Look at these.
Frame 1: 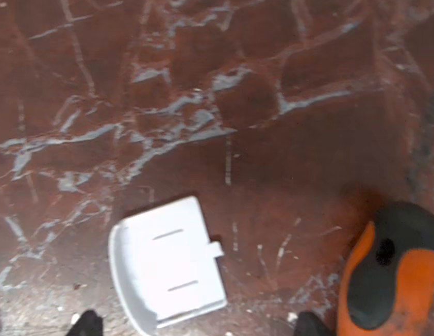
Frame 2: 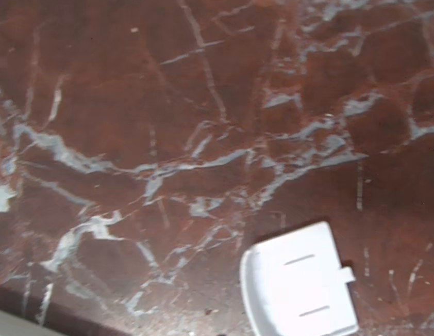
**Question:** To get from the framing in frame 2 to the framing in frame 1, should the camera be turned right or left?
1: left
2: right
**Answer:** 2

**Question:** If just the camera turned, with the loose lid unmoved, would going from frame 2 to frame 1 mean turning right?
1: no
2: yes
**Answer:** 2

